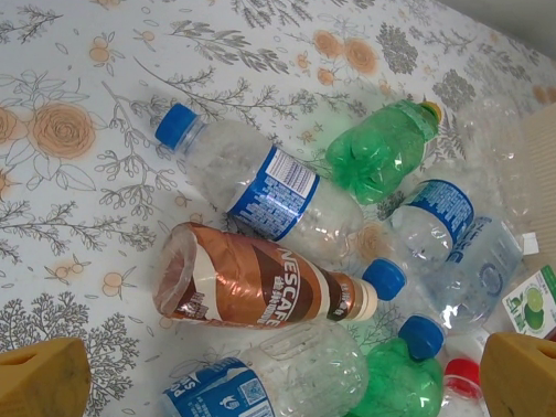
If the brown Nescafe bottle at x=247, y=284 is towed to the right on screen, is it being pulled toward the green bottle at x=380, y=146? Return JSON.
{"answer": "yes"}
Using only one horizontal arrow key, which one, right or left, walks a crosshair from the green bottle at x=380, y=146 onto the brown Nescafe bottle at x=247, y=284? Return JSON.
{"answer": "left"}
